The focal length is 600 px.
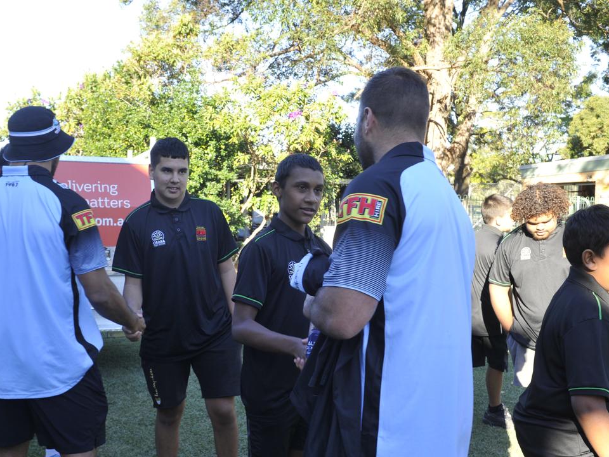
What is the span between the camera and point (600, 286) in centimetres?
241

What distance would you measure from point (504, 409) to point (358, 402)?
3806 mm

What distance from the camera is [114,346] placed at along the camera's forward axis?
749 centimetres

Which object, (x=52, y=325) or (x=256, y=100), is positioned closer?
(x=52, y=325)

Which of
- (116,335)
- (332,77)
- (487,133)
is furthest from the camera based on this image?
(487,133)

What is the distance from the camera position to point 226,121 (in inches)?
474

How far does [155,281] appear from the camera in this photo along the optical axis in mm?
3774

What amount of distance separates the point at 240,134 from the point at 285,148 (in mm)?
1214

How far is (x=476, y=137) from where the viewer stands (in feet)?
98.2

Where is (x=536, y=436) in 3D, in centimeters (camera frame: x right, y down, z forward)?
(94, 84, 248)

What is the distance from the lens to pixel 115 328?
6.13 m

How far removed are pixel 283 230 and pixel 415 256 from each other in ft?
4.74

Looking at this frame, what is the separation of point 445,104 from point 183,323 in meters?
15.0

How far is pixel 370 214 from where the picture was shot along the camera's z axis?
176cm

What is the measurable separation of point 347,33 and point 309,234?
1380 centimetres

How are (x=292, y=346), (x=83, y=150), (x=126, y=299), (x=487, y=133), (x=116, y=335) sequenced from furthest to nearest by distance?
1. (x=487, y=133)
2. (x=83, y=150)
3. (x=116, y=335)
4. (x=126, y=299)
5. (x=292, y=346)

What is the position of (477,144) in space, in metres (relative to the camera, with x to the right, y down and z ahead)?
(8.75, -4.26, 30.88)

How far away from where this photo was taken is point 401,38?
17.3 metres

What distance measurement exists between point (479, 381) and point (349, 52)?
13167mm

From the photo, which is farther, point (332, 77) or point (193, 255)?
point (332, 77)

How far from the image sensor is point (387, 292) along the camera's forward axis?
1781mm

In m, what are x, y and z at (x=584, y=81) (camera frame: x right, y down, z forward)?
(13.64, -7.16, 29.89)

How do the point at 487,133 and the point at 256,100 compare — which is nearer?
the point at 256,100
